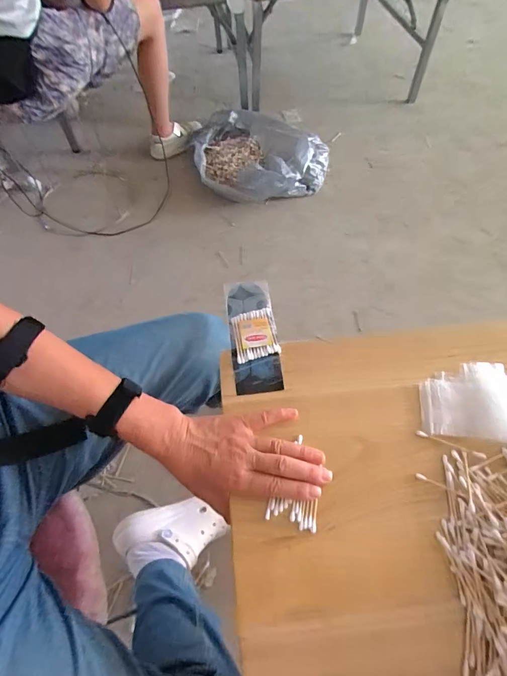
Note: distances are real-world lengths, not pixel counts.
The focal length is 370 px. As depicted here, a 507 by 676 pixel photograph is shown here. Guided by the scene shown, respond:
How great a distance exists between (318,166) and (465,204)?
1.864ft

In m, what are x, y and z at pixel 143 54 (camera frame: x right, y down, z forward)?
(-0.341, -0.880, 1.134)

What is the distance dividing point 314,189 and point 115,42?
2.538 feet

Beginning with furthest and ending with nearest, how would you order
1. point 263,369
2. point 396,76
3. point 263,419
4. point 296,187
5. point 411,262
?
point 396,76 → point 296,187 → point 411,262 → point 263,369 → point 263,419

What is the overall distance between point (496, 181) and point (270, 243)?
37.83 inches

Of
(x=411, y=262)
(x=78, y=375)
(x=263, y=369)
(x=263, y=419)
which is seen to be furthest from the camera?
(x=411, y=262)

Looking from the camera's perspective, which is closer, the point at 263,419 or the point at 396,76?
the point at 263,419

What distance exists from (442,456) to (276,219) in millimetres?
1048

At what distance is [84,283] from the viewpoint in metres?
1.245

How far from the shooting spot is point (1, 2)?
2.479ft

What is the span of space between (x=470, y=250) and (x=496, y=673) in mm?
1279

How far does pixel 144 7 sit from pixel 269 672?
56.65 inches

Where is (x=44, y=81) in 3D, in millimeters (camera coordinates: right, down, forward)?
(-512, -628, 893)

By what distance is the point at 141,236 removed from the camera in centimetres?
131.4

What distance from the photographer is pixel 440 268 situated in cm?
129.4

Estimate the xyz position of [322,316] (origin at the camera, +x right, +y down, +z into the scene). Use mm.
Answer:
(221, -70, 1165)

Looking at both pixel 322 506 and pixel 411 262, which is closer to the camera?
pixel 322 506

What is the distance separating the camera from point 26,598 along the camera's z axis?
364 millimetres

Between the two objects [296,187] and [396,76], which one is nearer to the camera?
[296,187]

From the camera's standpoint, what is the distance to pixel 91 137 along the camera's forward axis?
1465 mm

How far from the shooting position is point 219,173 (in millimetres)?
1361

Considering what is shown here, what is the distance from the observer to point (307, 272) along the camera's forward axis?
1.219 metres

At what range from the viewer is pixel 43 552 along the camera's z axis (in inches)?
17.24
